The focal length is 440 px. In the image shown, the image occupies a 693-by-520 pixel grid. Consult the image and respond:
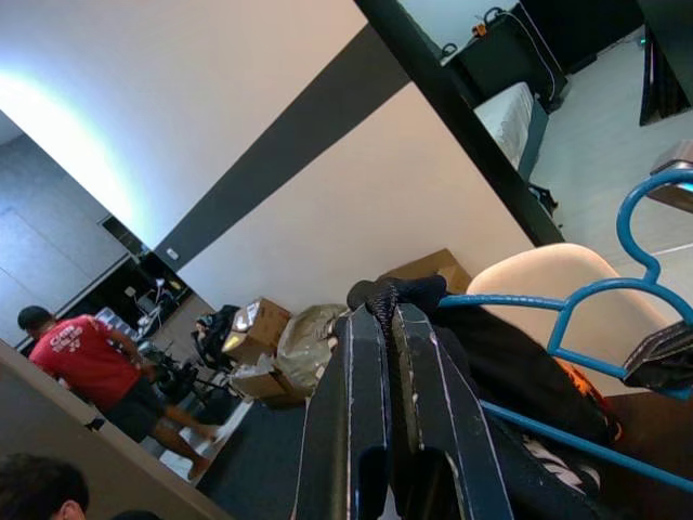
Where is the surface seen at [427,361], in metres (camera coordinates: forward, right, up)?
(0.081, 0.014, -0.019)

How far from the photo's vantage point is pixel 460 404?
7.3cm

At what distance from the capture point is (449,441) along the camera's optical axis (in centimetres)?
6.7

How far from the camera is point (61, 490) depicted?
711mm

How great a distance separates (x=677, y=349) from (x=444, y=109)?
52.67 inches

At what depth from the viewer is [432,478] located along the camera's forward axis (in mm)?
66

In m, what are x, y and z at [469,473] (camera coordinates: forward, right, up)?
(0.063, 0.017, -0.031)

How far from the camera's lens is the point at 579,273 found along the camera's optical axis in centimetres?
72.2

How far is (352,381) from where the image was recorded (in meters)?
0.076

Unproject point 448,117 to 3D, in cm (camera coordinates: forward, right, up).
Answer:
(144.4, 32.4, 45.8)

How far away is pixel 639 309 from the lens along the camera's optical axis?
671mm

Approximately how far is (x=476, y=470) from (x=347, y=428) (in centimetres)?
2.0

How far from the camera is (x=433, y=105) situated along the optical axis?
4.652 feet

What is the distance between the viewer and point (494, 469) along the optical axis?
0.210 ft

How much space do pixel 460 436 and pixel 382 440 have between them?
1.2cm
